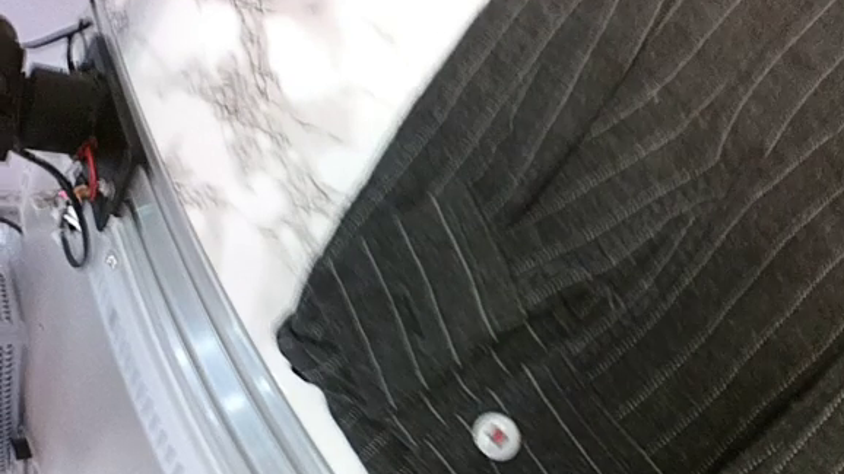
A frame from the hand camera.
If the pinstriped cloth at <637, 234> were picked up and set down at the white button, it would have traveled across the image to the left.
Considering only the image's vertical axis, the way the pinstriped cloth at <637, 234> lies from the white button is up.
